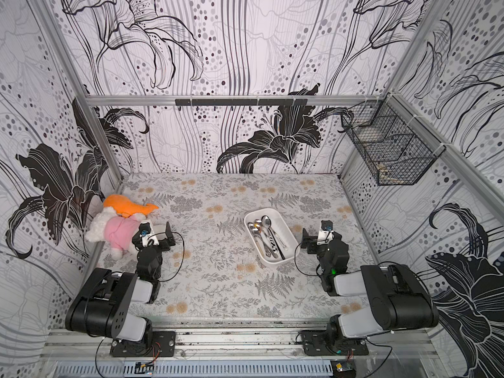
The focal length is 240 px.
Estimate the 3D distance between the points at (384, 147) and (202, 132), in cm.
74.7
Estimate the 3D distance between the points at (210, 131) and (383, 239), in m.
0.87
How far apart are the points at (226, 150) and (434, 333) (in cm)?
101.2
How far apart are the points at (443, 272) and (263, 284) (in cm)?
54.6
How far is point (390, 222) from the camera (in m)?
0.94
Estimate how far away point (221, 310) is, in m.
0.82
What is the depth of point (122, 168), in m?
1.23
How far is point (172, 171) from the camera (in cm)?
125.7
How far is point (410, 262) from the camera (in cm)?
83.6
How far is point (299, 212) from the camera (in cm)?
109.6
